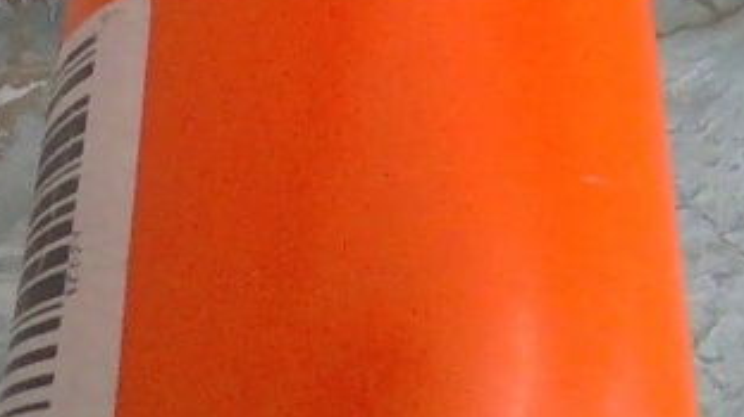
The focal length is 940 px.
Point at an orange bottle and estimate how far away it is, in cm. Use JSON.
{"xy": [361, 165], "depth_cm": 5.6}
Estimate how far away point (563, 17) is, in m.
0.065
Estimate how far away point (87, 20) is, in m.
0.069
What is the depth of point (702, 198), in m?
0.190
